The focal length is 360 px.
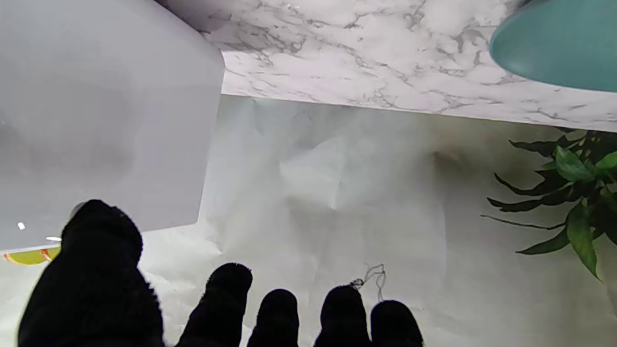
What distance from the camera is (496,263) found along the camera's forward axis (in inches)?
28.89

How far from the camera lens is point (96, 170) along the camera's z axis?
19.5cm

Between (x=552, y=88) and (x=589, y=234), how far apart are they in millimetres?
508

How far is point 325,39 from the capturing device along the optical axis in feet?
0.957

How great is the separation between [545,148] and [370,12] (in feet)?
2.251

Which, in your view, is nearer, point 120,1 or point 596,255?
point 120,1

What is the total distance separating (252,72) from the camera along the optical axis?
1.360 ft

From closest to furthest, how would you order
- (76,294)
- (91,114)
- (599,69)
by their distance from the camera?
(76,294), (91,114), (599,69)

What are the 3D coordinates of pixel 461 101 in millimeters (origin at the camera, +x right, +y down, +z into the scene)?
(169, -80, 432)

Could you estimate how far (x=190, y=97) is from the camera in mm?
261

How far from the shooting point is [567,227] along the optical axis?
2.388 ft

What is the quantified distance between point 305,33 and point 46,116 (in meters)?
0.192

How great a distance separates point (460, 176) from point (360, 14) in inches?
25.01

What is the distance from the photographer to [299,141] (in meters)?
0.895

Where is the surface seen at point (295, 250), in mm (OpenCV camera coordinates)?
(-33, 182, 845)

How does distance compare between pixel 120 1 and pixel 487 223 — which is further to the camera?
pixel 487 223

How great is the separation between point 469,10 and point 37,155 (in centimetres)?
24.8

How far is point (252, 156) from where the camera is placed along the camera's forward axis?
889 millimetres

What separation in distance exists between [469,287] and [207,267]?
1.948 ft

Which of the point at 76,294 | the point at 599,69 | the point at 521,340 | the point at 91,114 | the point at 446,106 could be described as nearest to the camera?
the point at 76,294

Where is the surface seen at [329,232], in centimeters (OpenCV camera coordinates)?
(4.5, 13.6, 83.9)

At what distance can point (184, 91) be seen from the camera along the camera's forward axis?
25.3 centimetres

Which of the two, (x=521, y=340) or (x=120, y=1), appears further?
(x=521, y=340)
